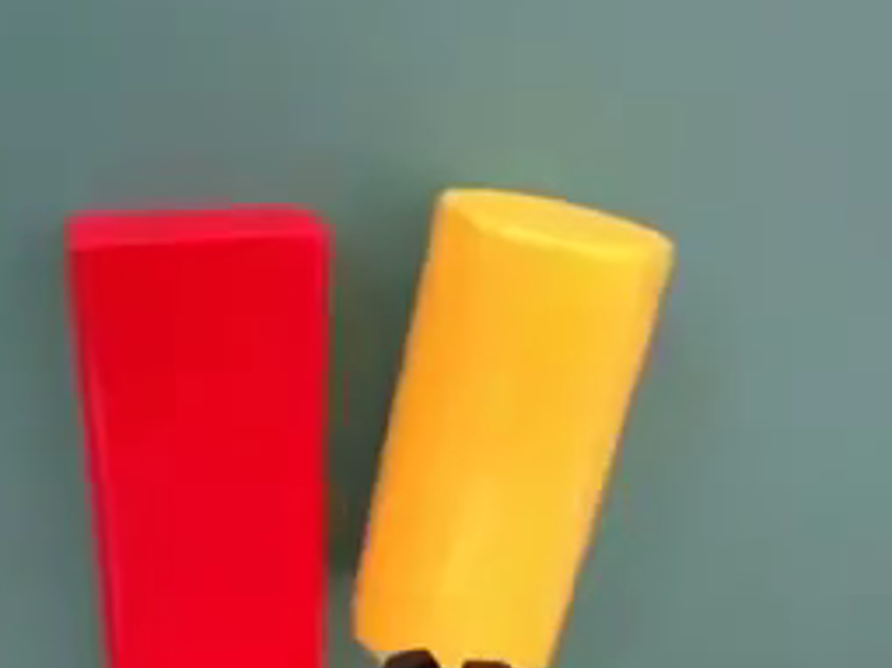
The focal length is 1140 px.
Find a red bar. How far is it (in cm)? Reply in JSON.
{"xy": [197, 285], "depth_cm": 12.4}
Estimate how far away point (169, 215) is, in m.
0.134
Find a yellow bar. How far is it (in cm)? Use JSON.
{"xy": [540, 281], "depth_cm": 13.1}
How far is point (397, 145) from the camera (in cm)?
14.4
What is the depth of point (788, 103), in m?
0.157
